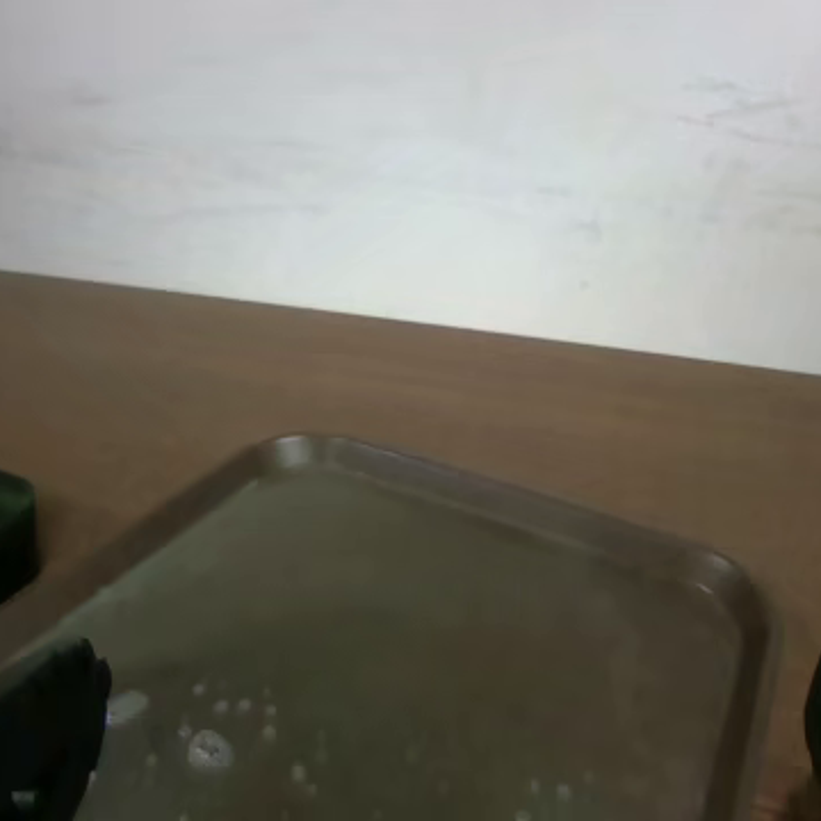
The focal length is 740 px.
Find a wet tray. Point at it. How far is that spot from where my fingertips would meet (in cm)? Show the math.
Where the fingertips would meet: at (450, 679), depth ~ 9.5 cm
Wet tray: at (404, 641), depth ~ 32.9 cm
Forward = object depth - fingertip depth = 32.9 - 9.5 = 23.4 cm
Right of the fingertips ~ -2.1 cm
Down from the fingertips ~ 6.9 cm
Total distance = sqrt(forward**2 + right**2 + down**2) = sqrt(23.4**2 + (-2.1)**2 + 6.9**2) = 24.5 cm
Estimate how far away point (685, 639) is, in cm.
33.4
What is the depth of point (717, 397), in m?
0.546
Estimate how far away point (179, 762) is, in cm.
27.3
